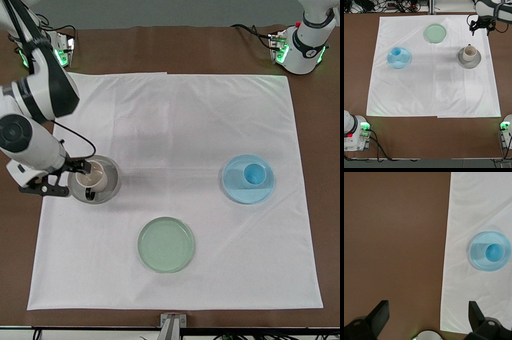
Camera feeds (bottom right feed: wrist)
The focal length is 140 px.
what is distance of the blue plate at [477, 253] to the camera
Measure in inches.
24.5 in or so.
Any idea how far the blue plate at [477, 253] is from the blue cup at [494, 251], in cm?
I'd say 7.4 cm.
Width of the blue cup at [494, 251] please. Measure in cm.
The blue cup at [494, 251]: about 18.6 cm.
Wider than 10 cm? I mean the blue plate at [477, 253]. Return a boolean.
true
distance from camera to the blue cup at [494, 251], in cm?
Roughly 60.9 cm from the viewpoint.
